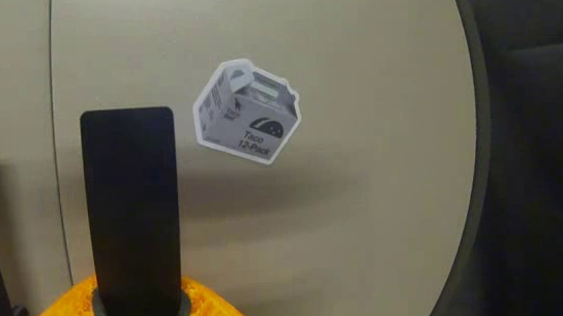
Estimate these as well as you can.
(1) How much extra depth does point (354, 232) have over point (78, 76)? [centimeters] Number only.
Solution: 7.6
(2) From the camera, how far is point (330, 54)? [centimeters] Number only.
Solution: 18.9
(3) what is distance between point (105, 301) and point (78, 76)
[centimeters] Number only.
Solution: 12.1
(4) Which of point (105, 301) and point (122, 71) is at the front, depth-wise?
Solution: point (105, 301)
(5) In this image, which is closer: point (158, 97) or point (215, 271)?
Solution: point (158, 97)
